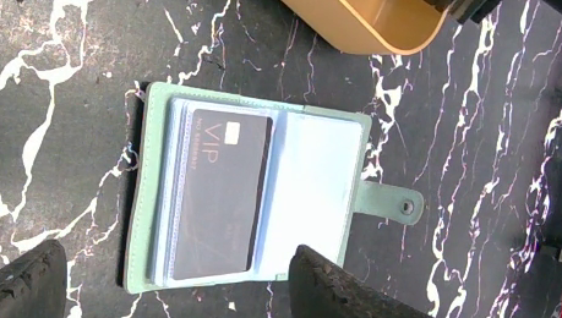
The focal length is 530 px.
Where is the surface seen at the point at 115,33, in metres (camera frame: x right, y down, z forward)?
(-0.074, -0.056, 0.232)

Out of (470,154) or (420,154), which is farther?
(470,154)

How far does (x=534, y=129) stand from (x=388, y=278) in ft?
0.711

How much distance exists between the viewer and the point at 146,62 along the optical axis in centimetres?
24.4

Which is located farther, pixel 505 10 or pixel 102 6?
pixel 505 10

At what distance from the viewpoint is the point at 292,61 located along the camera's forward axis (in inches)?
12.09

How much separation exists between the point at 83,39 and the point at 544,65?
425mm

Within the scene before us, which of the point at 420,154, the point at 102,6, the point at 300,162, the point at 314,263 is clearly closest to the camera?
the point at 314,263

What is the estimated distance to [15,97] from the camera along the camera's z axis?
205 millimetres

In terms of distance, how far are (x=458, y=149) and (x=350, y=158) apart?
0.459ft

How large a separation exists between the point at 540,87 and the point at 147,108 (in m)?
0.397

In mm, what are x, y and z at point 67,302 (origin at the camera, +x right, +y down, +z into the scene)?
(-100, 68, 233)

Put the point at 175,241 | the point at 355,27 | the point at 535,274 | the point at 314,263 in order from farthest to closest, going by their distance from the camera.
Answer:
the point at 535,274, the point at 355,27, the point at 175,241, the point at 314,263

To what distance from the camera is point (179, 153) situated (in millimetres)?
247

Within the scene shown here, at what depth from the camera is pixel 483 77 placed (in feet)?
1.464

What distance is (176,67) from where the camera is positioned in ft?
0.841

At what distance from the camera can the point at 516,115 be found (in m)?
0.493

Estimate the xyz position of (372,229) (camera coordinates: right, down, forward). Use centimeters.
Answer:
(6.2, 5.0, 38.4)

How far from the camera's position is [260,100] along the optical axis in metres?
0.289

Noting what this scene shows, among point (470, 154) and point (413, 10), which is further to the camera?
point (470, 154)

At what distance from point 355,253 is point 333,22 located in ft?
0.543

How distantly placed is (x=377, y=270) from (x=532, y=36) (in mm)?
246

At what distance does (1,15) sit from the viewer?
19.7 cm
